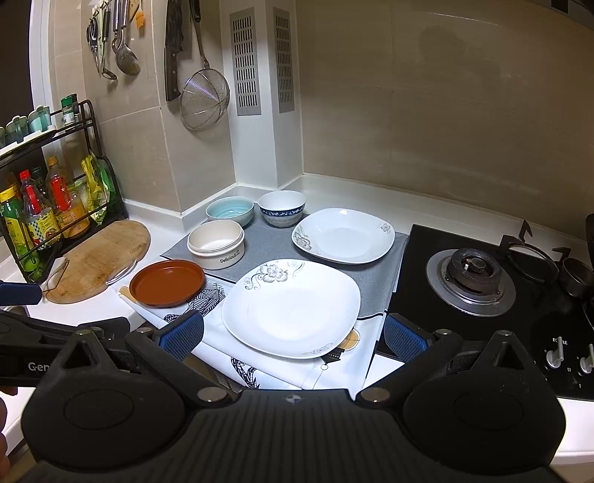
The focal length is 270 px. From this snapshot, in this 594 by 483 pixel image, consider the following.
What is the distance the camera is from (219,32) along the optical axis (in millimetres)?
557

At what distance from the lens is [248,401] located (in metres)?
0.054

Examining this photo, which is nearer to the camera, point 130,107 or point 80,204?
point 130,107

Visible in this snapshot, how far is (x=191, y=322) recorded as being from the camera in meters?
0.114

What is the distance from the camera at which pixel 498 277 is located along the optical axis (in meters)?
0.431

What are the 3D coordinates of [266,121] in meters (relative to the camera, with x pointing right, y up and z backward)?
(-0.078, 0.338, -0.669)

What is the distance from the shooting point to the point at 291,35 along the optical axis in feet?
1.986

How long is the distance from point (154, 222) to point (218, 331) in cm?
48.0

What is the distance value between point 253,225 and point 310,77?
1.481 feet

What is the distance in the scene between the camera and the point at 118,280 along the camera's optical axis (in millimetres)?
532

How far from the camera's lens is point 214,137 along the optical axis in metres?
0.689

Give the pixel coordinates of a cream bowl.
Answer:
(216, 242)

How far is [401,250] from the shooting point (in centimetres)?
56.9

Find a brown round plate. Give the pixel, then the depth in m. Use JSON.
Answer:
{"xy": [167, 282], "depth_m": 0.506}

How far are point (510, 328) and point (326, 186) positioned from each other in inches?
25.31

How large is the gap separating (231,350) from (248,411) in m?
0.367

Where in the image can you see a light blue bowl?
[229,210]

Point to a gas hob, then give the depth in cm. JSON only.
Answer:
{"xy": [479, 282], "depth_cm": 42.9}

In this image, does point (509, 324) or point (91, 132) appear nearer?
point (509, 324)

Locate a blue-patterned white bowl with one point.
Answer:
[282,207]

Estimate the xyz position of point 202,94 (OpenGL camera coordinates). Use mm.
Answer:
(-220, 369, -557)

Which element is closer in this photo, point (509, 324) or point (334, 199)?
point (509, 324)
